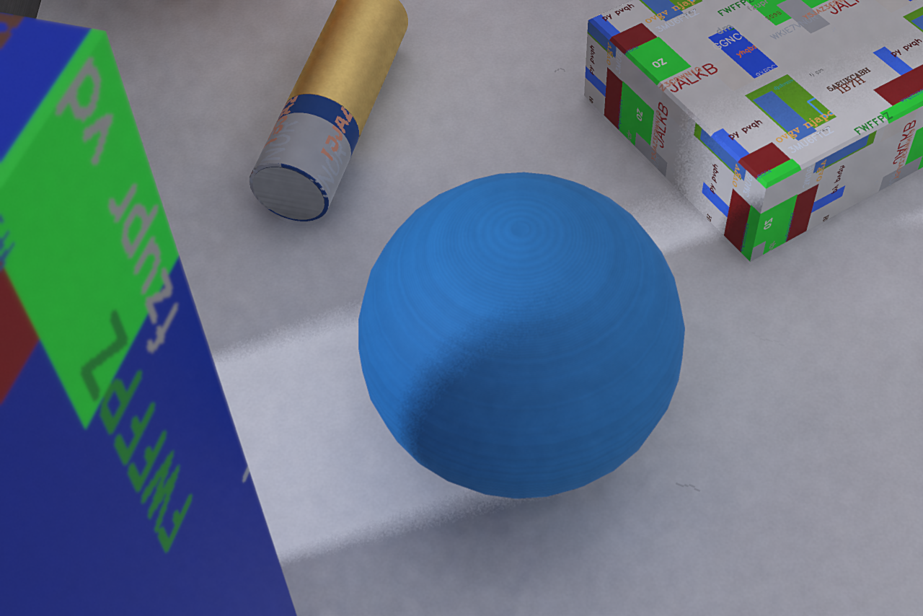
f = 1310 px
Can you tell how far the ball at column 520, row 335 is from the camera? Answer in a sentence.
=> The distance between the lens and the ball at column 520, row 335 is 237 mm.
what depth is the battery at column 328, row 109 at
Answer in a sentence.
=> The camera's distance to the battery at column 328, row 109 comes out to 332 mm.
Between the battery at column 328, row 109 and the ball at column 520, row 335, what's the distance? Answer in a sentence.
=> The real-world distance between the battery at column 328, row 109 and the ball at column 520, row 335 is approximately 118 mm.
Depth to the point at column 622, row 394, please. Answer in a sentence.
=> From the lens, the point at column 622, row 394 is about 244 mm away.
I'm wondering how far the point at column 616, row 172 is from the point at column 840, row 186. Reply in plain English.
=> Straight-line distance, the point at column 840, row 186 to the point at column 616, row 172: 57 mm.
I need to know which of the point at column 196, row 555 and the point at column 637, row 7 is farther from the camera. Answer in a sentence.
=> Of the point at column 196, row 555 and the point at column 637, row 7, the more distant from the viewpoint is the point at column 637, row 7.
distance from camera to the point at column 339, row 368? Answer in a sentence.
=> The point at column 339, row 368 lies at roughly 308 mm from the camera.
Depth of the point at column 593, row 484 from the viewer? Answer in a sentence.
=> The z-distance from the camera to the point at column 593, row 484 is 287 mm.
